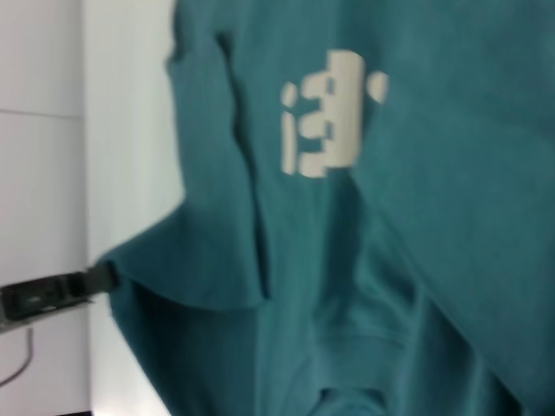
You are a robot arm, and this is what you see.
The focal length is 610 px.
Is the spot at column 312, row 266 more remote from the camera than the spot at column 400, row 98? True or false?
true
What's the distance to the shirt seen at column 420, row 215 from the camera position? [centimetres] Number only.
24.4
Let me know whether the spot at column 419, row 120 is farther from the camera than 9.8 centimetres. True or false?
true
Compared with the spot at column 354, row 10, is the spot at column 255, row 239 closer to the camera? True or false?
false
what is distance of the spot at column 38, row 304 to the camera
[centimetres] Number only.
41.0
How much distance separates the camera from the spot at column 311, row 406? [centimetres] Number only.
34.2
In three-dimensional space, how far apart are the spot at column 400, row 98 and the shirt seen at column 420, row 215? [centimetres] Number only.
4.7
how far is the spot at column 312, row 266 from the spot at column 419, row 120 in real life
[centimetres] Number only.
11.1
